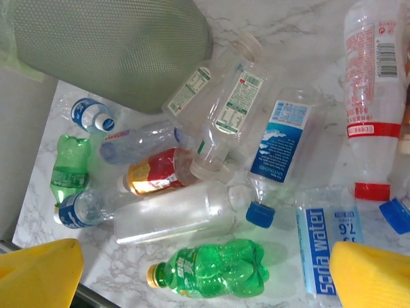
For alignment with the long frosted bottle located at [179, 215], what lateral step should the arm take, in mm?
Estimate: 35 mm to the left.
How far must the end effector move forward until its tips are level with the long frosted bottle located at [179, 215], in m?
About 0.192 m along the axis.
